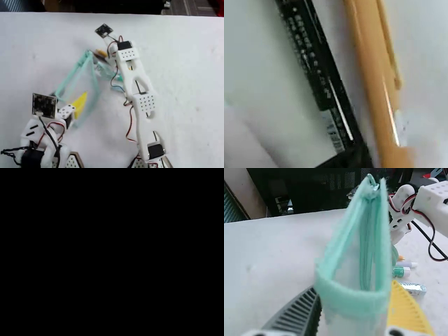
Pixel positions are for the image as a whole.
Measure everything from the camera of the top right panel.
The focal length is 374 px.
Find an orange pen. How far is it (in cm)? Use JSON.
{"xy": [373, 76], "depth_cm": 13.5}
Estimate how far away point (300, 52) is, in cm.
13.3
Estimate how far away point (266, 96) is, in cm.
14.0
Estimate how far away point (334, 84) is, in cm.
13.6
